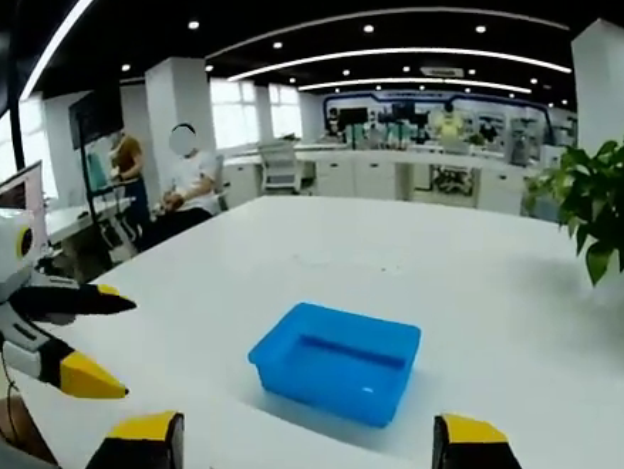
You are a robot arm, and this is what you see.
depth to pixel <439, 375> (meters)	0.311
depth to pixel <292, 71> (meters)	5.198
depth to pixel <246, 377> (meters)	0.335
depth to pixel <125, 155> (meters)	2.093
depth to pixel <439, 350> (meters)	0.354
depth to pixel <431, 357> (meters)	0.343
